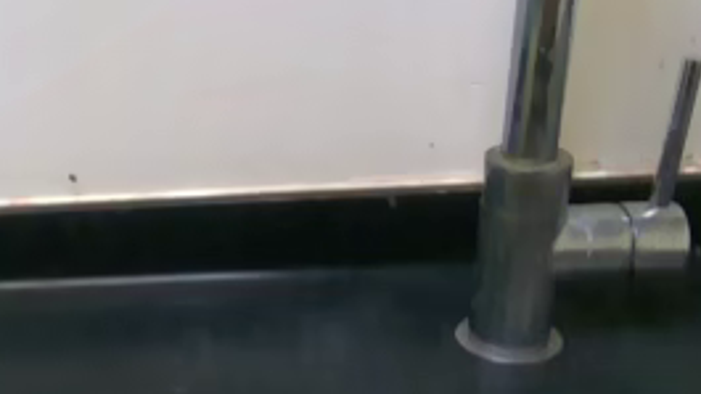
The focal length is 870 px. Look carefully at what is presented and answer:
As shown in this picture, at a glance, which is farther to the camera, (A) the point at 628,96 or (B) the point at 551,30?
(A) the point at 628,96

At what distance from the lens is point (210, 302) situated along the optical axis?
0.47 m

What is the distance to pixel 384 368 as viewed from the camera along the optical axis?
1.366 feet

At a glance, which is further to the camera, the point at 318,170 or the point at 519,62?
the point at 318,170

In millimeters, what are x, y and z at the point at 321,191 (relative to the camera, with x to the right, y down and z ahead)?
(-18, -2, 496)

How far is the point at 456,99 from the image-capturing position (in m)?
0.50

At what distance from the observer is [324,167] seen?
0.50 m

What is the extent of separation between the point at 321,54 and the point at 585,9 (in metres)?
0.14

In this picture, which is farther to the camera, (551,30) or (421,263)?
(421,263)

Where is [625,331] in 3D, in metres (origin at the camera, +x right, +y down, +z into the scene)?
(0.132, 0.068, 0.456)

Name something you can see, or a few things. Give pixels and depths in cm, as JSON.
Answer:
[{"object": "tap", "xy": [533, 107], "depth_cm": 39.8}]

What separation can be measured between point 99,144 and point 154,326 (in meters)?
0.11

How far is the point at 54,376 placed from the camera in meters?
0.40

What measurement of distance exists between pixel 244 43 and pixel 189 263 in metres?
0.13

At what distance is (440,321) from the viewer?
45.7cm

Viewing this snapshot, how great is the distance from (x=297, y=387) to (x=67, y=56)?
0.22 metres

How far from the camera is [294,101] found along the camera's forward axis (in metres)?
0.48

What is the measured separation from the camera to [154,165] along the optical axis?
1.594 feet
